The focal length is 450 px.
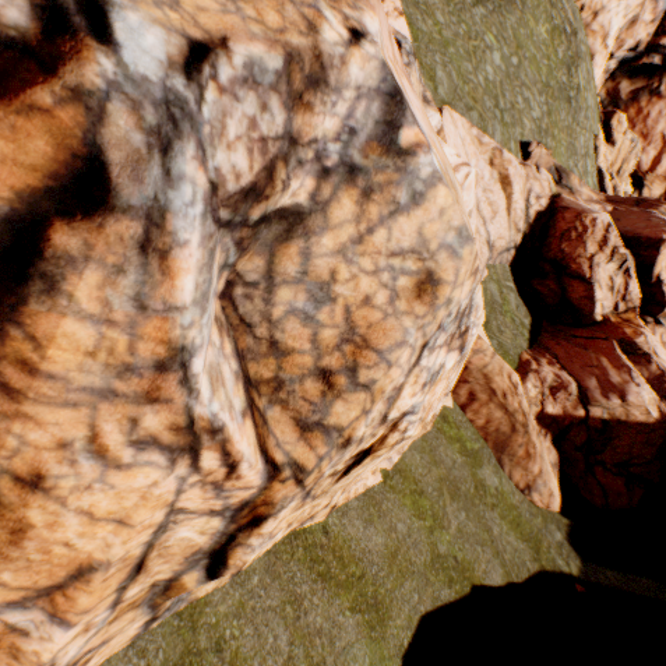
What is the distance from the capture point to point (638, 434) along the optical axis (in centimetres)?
1835

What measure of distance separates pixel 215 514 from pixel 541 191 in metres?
23.4

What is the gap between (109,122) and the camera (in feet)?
9.97

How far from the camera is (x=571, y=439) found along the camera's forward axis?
58.8 ft

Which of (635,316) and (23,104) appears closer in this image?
(23,104)

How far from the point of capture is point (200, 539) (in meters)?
5.79

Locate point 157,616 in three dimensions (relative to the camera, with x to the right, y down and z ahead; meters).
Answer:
(-2.81, 4.48, 7.09)

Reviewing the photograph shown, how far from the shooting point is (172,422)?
425cm

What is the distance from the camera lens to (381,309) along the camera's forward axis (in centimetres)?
573

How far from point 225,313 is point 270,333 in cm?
58

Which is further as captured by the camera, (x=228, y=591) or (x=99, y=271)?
(x=228, y=591)

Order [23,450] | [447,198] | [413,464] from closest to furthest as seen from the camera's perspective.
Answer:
[23,450], [447,198], [413,464]

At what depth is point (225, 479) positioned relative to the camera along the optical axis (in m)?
5.11

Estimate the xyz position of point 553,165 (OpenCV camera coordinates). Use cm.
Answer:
(1339, -1029, 2779)

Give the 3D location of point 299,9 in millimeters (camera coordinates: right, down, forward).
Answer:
(-338, -3185, 4258)

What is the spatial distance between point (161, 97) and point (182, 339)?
1982 mm

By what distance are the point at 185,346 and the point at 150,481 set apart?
1574 mm

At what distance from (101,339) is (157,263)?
2.61 feet

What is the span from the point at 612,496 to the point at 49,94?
20324mm

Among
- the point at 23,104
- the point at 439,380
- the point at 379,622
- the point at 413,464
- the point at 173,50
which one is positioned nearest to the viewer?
the point at 23,104

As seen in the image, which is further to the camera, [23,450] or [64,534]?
[64,534]

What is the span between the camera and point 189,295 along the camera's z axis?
3877 mm

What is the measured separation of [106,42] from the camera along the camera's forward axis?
311 centimetres
